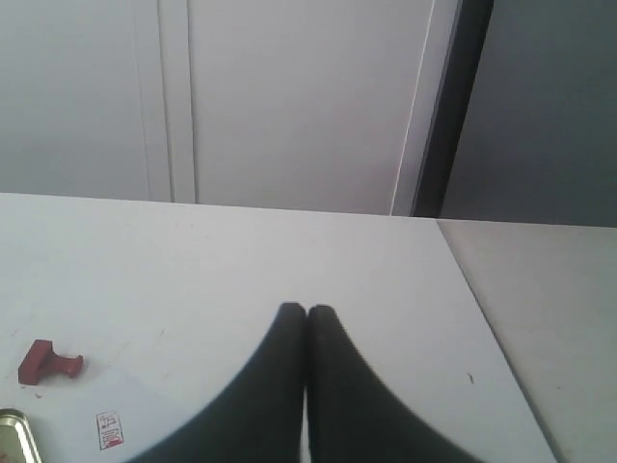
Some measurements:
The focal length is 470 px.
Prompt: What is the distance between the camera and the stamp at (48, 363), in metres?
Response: Its depth is about 0.510 metres.

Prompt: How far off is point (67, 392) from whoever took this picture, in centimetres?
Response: It's about 49.3 centimetres away.

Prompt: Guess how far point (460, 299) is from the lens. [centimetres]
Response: Depth: 64.1 centimetres.

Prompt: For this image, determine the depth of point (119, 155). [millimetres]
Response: Close to 976 millimetres.

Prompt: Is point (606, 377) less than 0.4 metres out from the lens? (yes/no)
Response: no

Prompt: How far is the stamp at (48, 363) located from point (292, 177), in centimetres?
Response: Roughly 57.7 centimetres in a straight line.

